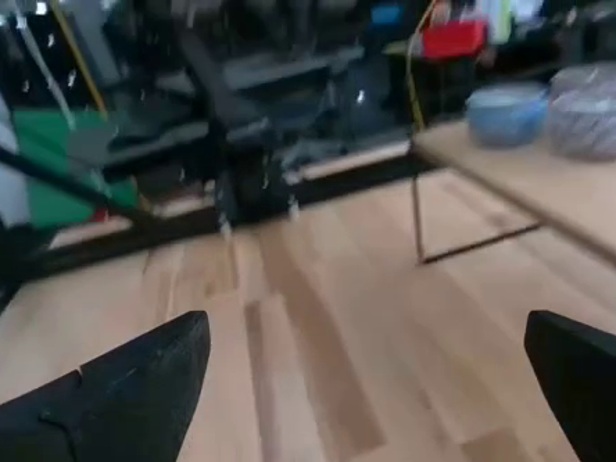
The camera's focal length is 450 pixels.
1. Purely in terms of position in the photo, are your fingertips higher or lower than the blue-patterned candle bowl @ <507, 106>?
lower
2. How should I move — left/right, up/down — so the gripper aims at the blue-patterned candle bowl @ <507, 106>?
124 millimeters to the right, then 38 millimeters up
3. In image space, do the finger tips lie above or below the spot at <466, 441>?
above
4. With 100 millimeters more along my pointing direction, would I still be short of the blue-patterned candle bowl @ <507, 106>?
yes
